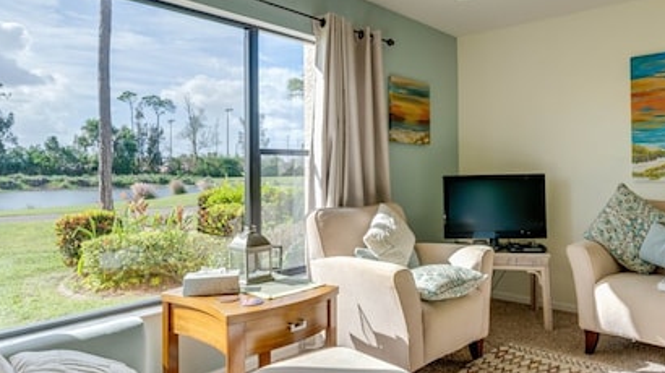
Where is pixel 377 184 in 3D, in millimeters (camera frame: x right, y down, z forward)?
(330, -19, 3471)

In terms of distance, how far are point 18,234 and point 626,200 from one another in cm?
339

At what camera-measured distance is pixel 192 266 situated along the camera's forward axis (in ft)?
9.13

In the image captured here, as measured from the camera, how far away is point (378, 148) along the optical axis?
347cm

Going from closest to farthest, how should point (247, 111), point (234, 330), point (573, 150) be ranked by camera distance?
point (234, 330), point (247, 111), point (573, 150)

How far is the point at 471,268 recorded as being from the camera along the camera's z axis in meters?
2.81

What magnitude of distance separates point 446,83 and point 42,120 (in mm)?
3070

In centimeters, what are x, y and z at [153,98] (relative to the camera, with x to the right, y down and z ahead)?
(-90, -46, 261)

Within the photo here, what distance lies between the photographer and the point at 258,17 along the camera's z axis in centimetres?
287

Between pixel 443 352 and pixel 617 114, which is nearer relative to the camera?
pixel 443 352

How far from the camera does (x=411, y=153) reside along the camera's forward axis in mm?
3906

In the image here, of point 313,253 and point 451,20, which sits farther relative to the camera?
point 451,20

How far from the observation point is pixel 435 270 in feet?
8.85

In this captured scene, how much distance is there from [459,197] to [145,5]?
94.6 inches

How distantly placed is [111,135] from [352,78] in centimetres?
150

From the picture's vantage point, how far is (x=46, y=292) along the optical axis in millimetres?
2314

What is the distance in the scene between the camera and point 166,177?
2661 mm

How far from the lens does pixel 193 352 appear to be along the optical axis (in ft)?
8.63

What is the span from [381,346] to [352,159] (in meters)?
1.26

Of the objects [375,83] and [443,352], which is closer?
[443,352]

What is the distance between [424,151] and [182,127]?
204 centimetres

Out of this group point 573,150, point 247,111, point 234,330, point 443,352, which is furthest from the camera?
point 573,150

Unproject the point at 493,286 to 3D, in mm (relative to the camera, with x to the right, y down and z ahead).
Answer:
(1436, 882, 4204)
